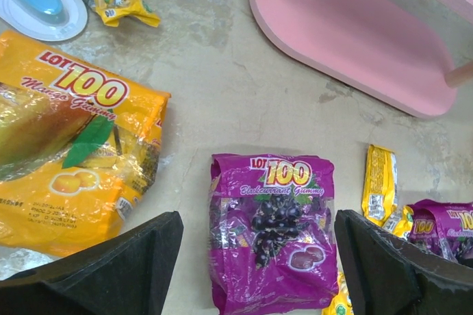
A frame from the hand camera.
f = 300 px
If the gripper moves left in the camera's view, relative to the packet near <71, 119> is it heading toward it or away from it? -> toward it
Suppose the pink board near <358, 39> gets nudged to the left in the picture; would it end up more centred? -> yes
After turning this image 90 degrees to the left, is the packet near <71, 119> in the bottom or top half? -> bottom
